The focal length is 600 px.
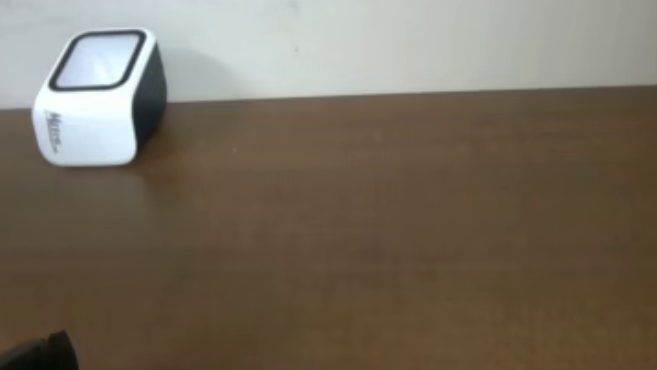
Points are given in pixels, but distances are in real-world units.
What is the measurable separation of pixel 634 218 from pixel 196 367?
30.5 cm

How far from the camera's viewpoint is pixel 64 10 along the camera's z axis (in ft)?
2.006

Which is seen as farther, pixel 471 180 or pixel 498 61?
pixel 498 61

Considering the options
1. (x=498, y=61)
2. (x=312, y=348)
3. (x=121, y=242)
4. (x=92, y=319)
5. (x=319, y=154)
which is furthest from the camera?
(x=498, y=61)

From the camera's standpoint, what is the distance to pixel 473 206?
0.436m

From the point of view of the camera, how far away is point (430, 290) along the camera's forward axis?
1.196 ft

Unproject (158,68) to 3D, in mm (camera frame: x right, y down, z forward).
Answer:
(-167, -115, 589)

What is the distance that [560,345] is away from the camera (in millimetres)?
318

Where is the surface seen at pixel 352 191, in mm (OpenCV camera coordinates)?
(19, 5, 468)

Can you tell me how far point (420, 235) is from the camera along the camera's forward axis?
0.413 meters

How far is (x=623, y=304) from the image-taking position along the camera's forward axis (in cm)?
33.8

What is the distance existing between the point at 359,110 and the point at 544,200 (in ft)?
0.738

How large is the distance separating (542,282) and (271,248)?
180 mm

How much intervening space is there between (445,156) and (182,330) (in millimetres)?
263

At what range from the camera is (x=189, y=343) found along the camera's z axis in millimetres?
344

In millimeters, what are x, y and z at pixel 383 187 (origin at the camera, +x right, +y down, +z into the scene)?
(44, 2, 470)

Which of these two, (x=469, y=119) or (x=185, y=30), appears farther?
(x=185, y=30)

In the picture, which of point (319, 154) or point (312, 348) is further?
point (319, 154)

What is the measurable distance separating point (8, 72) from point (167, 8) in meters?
0.201

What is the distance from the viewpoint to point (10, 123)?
639 millimetres

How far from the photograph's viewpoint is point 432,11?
581mm

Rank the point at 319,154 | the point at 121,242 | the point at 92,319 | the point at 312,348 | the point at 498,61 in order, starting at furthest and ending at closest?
the point at 498,61
the point at 319,154
the point at 121,242
the point at 92,319
the point at 312,348

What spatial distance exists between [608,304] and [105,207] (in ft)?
1.210
